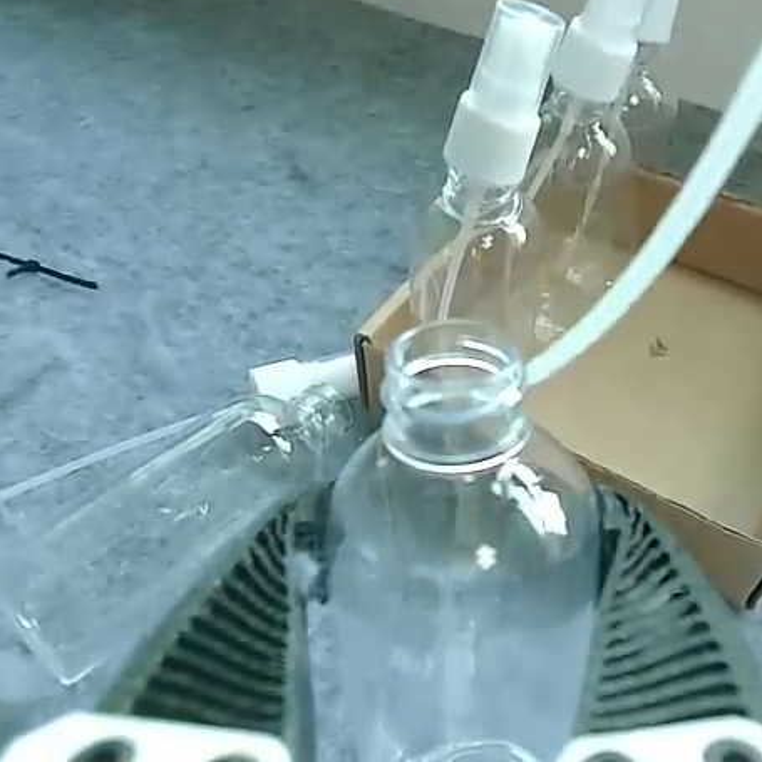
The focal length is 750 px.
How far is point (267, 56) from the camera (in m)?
0.465
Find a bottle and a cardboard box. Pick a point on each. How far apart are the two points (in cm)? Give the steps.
Bottle: at (463, 543), depth ≈ 10.6 cm
Cardboard box: at (712, 406), depth ≈ 29.1 cm
Gap in the image plane ≈ 9.0 cm
Depth gap = 29.1 − 10.6 = 18.5 cm
Straight-line distance = √(gap in the image plane² + depth gap²) = √(9.0² + 18.5²) = 20.6 cm
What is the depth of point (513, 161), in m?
0.196
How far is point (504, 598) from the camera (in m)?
0.108
